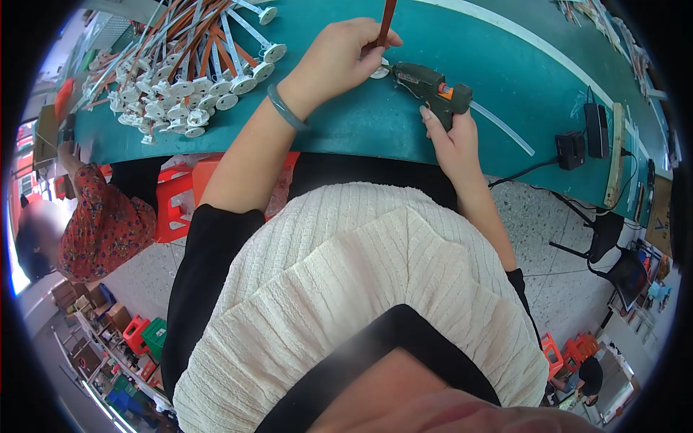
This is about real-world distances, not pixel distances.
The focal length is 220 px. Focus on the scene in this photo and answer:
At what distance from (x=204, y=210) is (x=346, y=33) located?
0.832 ft

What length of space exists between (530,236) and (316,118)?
1402 millimetres

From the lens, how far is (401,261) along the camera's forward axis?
0.609 ft

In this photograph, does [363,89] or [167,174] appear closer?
[363,89]

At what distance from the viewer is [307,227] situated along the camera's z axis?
0.617 ft

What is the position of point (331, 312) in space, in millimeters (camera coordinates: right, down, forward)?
(-11, 70, 151)

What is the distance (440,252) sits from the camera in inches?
7.55

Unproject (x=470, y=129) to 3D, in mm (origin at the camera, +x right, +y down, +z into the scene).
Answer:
(154, -109, 231)

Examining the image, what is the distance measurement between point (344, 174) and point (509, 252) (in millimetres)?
344

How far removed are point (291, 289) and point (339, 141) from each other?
9.40 inches

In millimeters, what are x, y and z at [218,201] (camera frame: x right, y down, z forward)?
(-155, -18, 234)

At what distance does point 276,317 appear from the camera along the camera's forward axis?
0.140 meters

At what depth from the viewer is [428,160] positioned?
1.071ft

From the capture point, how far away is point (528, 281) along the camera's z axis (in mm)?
1074

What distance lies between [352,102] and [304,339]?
1.014ft

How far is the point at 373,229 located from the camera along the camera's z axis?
19.7cm

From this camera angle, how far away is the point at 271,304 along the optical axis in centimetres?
14.7

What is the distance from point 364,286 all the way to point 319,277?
0.034m

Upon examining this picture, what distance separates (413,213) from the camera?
0.213 metres
